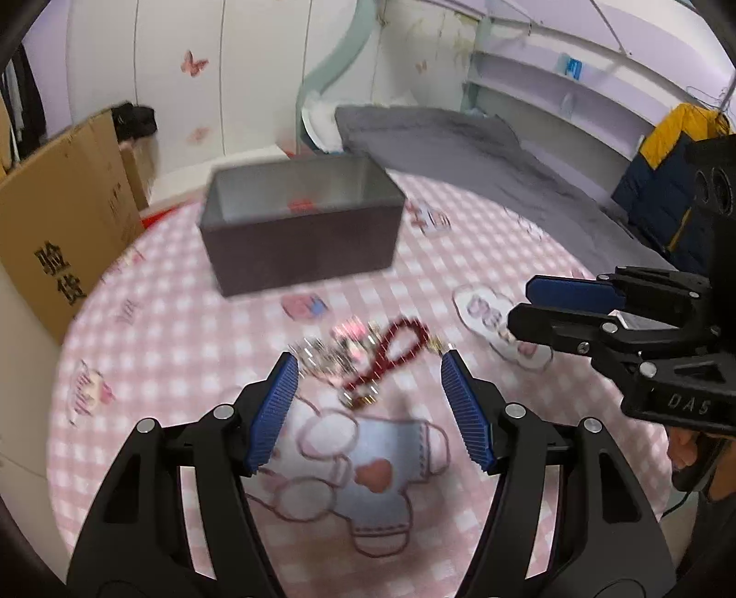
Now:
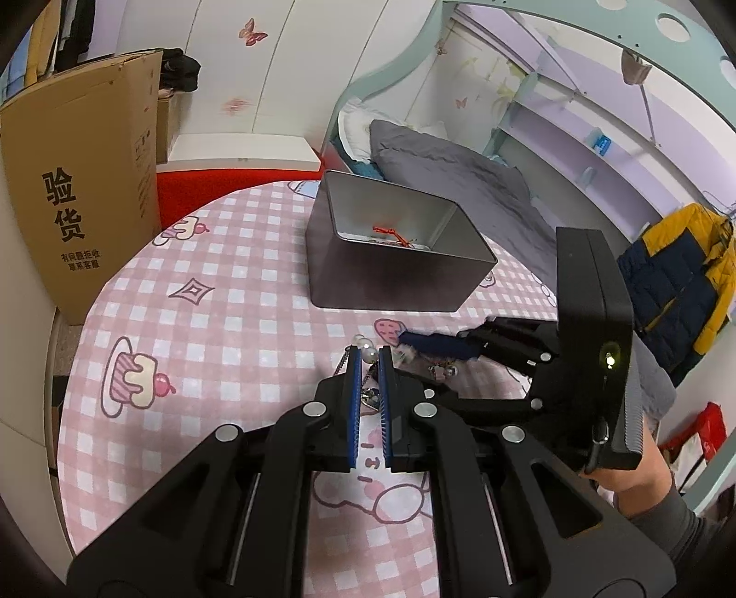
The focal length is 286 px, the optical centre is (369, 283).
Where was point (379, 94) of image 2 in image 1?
[335, 82]
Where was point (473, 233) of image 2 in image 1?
[385, 180]
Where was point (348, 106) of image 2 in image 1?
[308, 101]
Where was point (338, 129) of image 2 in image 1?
[305, 127]
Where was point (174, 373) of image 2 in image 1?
[112, 382]
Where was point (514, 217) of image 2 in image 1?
[502, 163]
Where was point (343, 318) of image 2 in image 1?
[250, 304]
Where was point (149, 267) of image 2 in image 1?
[100, 301]
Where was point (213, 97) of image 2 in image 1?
[176, 134]
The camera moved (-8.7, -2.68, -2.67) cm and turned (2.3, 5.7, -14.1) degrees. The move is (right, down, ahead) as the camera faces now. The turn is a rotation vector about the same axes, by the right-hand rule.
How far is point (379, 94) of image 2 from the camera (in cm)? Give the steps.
Same point in image 1: (335, 82)
Lens distortion: too large to triangulate
Estimated depth ≈ 119.5 cm
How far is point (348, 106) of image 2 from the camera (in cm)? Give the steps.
Same point in image 1: (308, 101)
Lens distortion: too large to triangulate
Estimated depth ≈ 115.9 cm
